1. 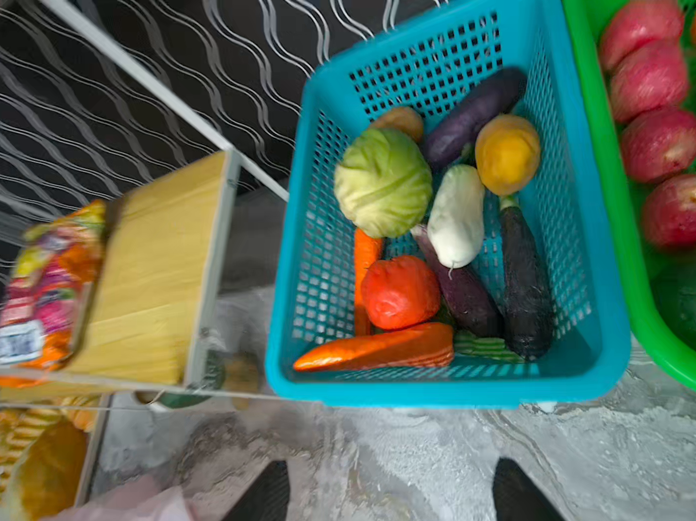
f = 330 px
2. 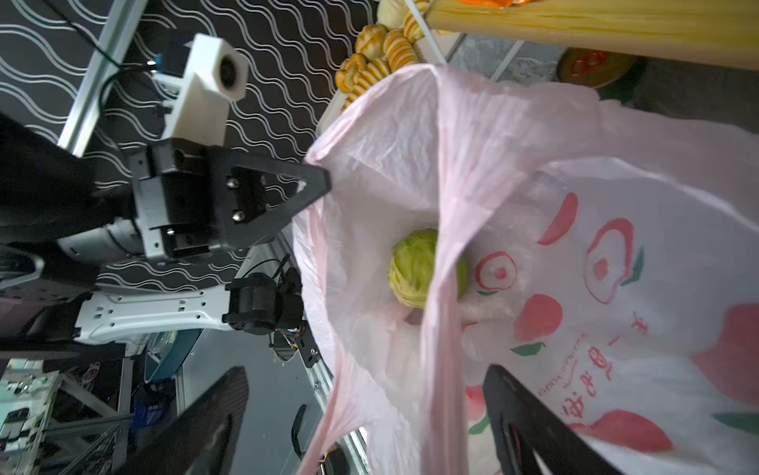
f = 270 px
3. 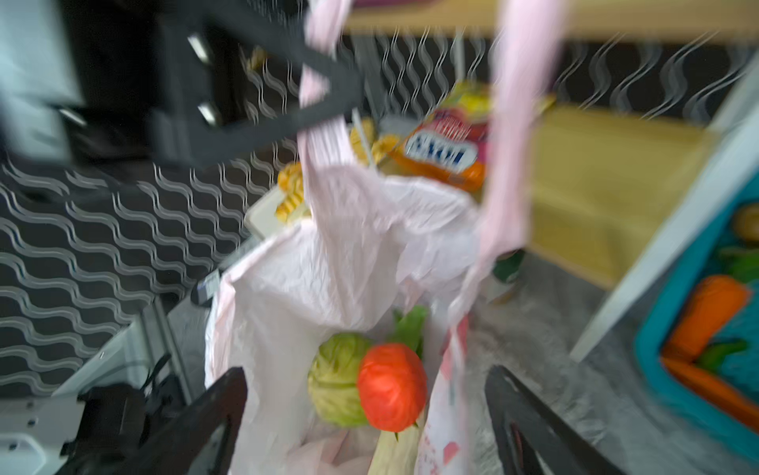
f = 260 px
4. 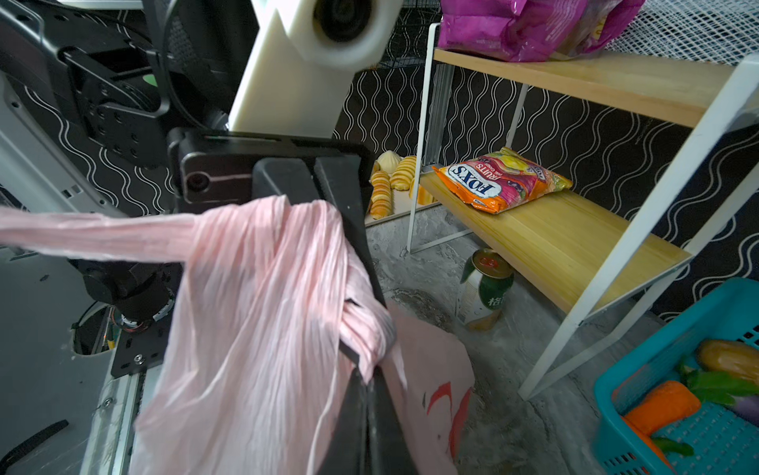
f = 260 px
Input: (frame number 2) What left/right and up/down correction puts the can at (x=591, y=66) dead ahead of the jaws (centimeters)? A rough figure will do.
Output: right by 19 / up by 10
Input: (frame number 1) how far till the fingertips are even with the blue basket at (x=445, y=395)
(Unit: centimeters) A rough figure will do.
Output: 10
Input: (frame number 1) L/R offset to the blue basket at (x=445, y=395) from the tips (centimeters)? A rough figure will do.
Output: right by 4
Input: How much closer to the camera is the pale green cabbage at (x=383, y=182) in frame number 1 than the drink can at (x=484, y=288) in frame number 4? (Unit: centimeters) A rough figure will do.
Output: 6
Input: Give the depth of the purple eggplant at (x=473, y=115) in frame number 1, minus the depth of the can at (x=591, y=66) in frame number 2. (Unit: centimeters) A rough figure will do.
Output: 12
